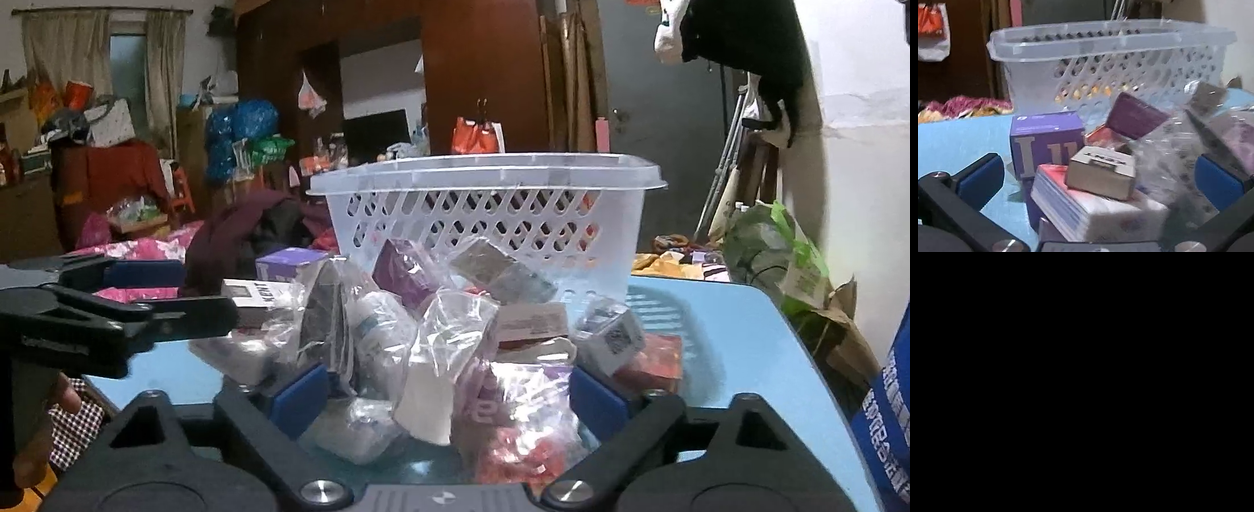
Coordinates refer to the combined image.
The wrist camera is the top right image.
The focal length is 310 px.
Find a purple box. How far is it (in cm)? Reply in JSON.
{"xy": [1046, 144], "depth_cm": 21.6}
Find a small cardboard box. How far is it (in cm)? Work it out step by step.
Location: (1102, 172)
Endpoints: (1069, 162), (1136, 181)
Size in pixels = √((1136 − 1069)² + (181 − 162)²) = 70 px
True size ≈ 3.8 cm
Depth = focal length × true size / size in pixels = 310 × 3.8 / 70 = 16.8 cm
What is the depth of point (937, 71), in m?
2.245
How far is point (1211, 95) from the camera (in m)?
0.275
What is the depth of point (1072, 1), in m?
2.748
